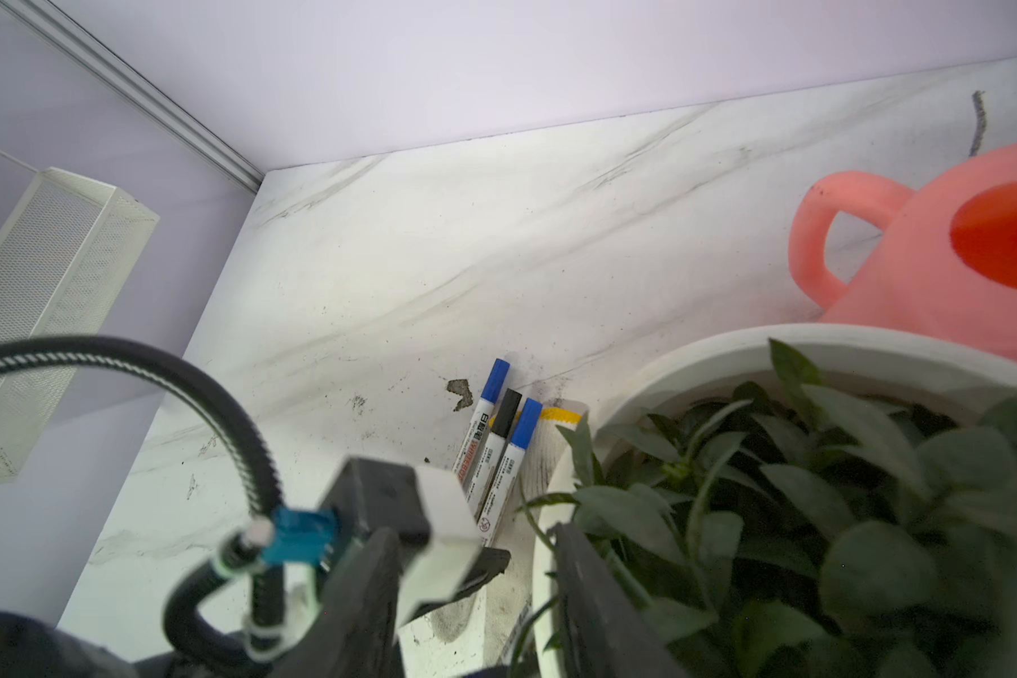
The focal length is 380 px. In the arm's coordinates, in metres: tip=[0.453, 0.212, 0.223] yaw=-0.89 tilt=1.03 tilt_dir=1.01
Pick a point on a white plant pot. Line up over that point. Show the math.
White plant pot: at (699, 359)
Going straight down, the gripper lands at: (609, 539)
Error right in the image: about 0.065 m
Error up in the image: about 0.053 m
Image right, in the arm's axes = (cos(yaw), sin(yaw)) = (cos(-0.89), sin(-0.89)) = (0.629, -0.777)
Image up, in the arm's axes = (-sin(yaw), cos(yaw)) = (0.777, 0.629)
Move = error right * image right + error up * image up = 0.065 * (0.629, -0.777) + 0.053 * (0.777, 0.629) = (0.082, -0.017) m
Goal = tip + move = (0.453, 0.212) + (0.082, -0.017) = (0.535, 0.195) m
Length of the move = sqrt(0.082^2 + (-0.017)^2) = 0.084 m
Lined up before moving (within 0.02 m)? 0.084 >= 0.02, so no
